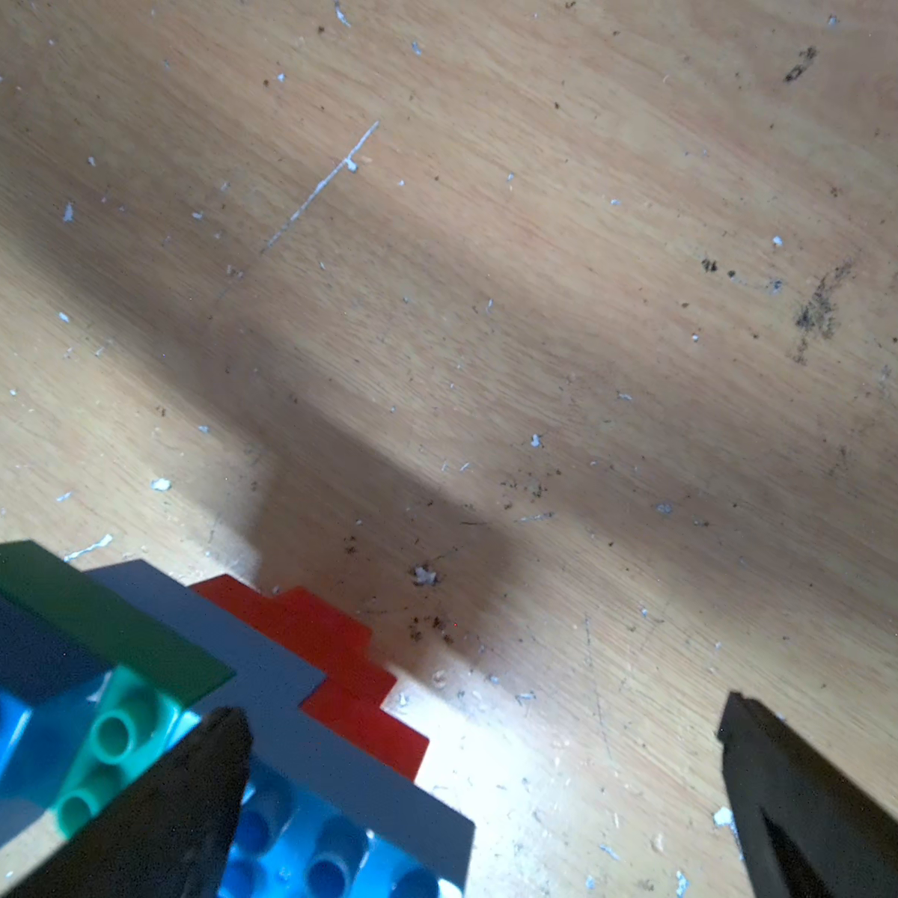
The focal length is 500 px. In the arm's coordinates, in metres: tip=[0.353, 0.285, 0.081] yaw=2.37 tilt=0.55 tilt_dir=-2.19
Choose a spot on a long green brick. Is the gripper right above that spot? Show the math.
Long green brick: pixel (173, 659)
Going straight down, the gripper lands at: (493, 630)
Gap right in the image ≈ -0.060 m
Gap up in the image ≈ 0.011 m, after correcting for the viewing angle (in raw pixels, the point is below the landing spot)
Image right, in the arm's axes = (cos(yaw), sin(yaw)) = (cos(2.37), sin(2.37)) = (-0.717, 0.697)
Image up, in the arm's axes = (-sin(yaw), cos(yaw)) = (-0.697, -0.717)
Move = gap right * image right + gap up * image up = -0.060 * (-0.717, 0.697) + 0.011 * (-0.697, -0.717) = (0.035, -0.050) m
New position = tip + move = (0.353, 0.285) + (0.035, -0.050) = (0.388, 0.235) m
Distance to move = sqrt(0.035^2 + (-0.050)^2) = 0.061 m
Lined up (within 0.02 m)? 0.061 >= 0.02, so no
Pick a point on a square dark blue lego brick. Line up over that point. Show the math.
Square dark blue lego brick: pixel (8, 681)
Going straight down, the gripper lands at: (493, 630)
Gap right in the image ≈ -0.073 m
Gap up in the image ≈ 0.014 m, after correcting for the viewing angle (in raw pixels, the point is below the landing spot)
Image right, in the arm's axes = (cos(yaw), sin(yaw)) = (cos(2.37), sin(2.37)) = (-0.717, 0.697)
Image up, in the arm's axes = (-sin(yaw), cos(yaw)) = (-0.697, -0.717)
Move = gap right * image right + gap up * image up = -0.073 * (-0.717, 0.697) + 0.014 * (-0.697, -0.717) = (0.043, -0.061) m
New position = tip + move = (0.353, 0.285) + (0.043, -0.061) = (0.396, 0.224) m
Distance to move = sqrt(0.043^2 + (-0.061)^2) = 0.075 m
Lined up before the move (within 0.02 m)? 0.075 >= 0.02, so no
